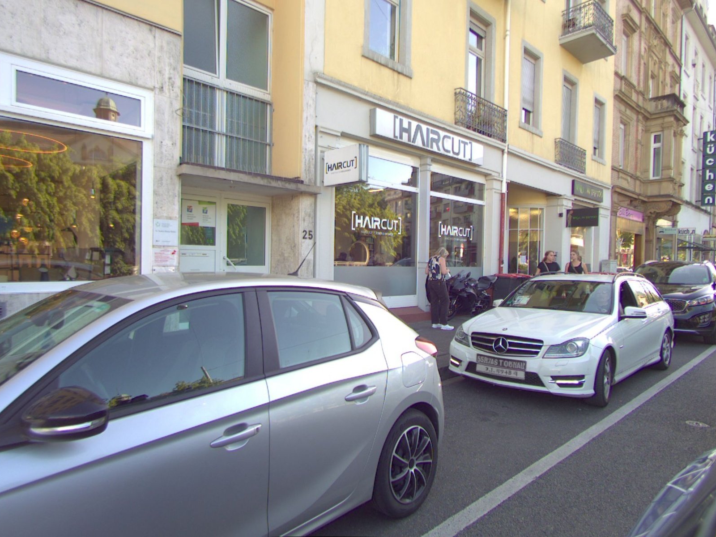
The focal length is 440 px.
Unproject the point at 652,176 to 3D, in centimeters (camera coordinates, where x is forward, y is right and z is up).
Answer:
(2212, 1387, 421)

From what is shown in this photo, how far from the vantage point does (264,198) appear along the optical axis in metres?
8.09

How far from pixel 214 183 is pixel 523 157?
9695 mm

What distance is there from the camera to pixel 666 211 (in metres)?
23.7

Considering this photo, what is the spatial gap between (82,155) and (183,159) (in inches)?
172

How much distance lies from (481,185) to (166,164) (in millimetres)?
8964

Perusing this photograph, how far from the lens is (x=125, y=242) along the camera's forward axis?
6852 mm

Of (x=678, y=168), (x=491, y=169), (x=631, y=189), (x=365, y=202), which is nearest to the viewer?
(x=491, y=169)

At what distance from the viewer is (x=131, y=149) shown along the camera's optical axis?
6.68 metres

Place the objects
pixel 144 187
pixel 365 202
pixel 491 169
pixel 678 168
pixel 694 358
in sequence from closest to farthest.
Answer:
1. pixel 144 187
2. pixel 694 358
3. pixel 491 169
4. pixel 365 202
5. pixel 678 168

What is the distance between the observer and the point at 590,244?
731 inches

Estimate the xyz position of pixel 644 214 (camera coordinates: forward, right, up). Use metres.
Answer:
(21.95, 13.39, 2.47)

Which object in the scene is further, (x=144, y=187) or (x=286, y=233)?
(x=286, y=233)

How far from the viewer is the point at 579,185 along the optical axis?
16142 millimetres

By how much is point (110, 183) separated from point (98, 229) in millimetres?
1077

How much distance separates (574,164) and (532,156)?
128 inches

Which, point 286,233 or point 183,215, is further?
point 286,233

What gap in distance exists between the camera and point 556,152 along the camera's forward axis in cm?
1501

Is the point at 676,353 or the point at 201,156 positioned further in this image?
the point at 676,353

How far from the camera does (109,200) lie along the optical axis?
24.5ft

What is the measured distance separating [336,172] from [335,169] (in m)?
0.05

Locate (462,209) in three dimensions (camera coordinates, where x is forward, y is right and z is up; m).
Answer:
(14.88, 3.41, 1.86)

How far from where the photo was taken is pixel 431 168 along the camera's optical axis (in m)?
10.2
